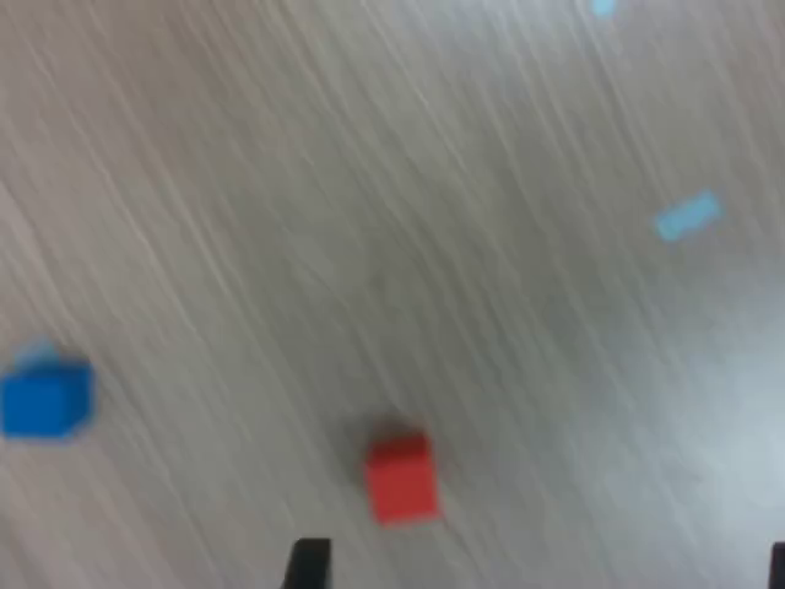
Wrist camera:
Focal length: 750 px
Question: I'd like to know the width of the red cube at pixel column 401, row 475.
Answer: approximately 2.7 cm

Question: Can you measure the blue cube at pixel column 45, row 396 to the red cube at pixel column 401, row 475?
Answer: approximately 13.8 cm

